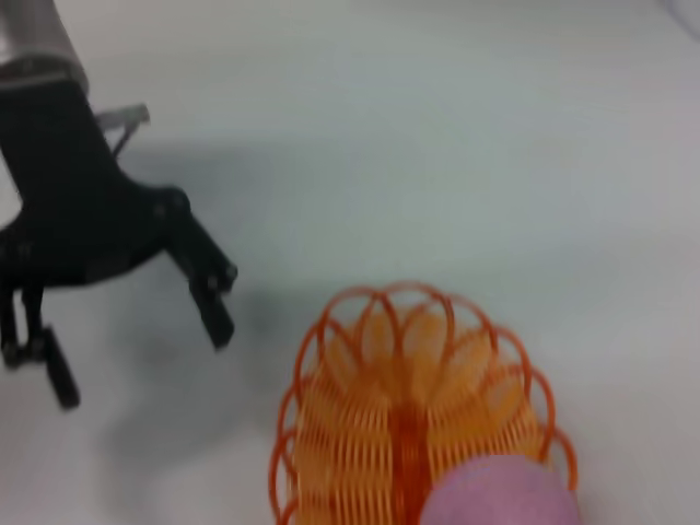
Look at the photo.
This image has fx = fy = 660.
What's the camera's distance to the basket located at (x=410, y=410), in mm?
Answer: It's about 330 mm away.
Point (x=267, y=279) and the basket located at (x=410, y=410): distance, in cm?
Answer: My estimate is 12.3 cm.
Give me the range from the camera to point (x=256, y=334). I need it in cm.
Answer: Around 36.9 cm.
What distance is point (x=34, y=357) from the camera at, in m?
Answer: It's roughly 0.278 m from the lens.
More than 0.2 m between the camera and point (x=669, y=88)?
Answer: yes
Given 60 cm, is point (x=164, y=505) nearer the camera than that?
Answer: yes
